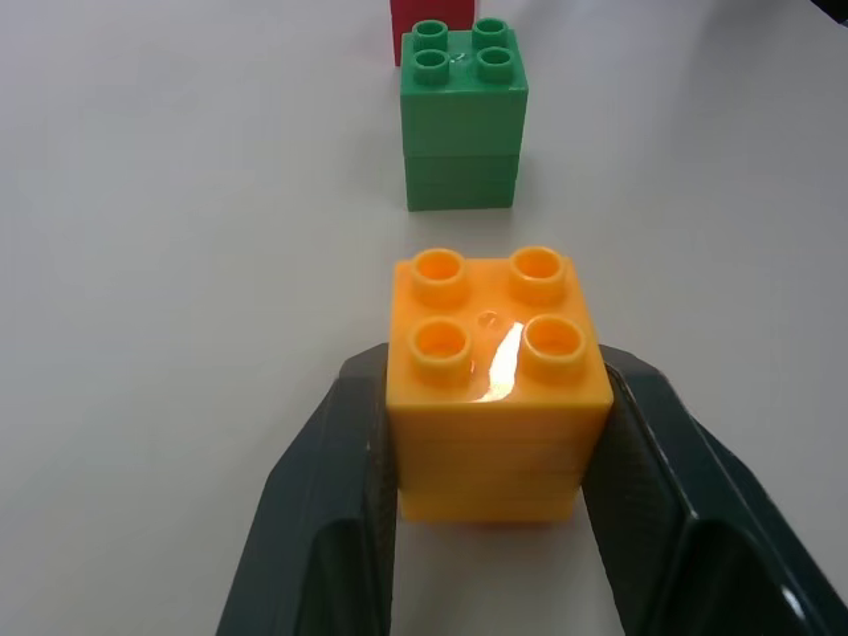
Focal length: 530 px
**Question:** Would getting the green cube @ x=463, y=118 to the orange-yellow cube @ x=493, y=379 involve moving it closer to the camera or farther from the camera?
A. closer
B. farther
**Answer:** A. closer

**Question:** From the orange-yellow cube @ x=493, y=379, which vertical direction in the image leads to the green cube @ x=463, y=118? Select up or down.
A. down
B. up
**Answer:** B. up

**Question:** Is the orange-yellow cube @ x=493, y=379 wider than 20 millimetres across?
A. No
B. Yes
**Answer:** B. Yes

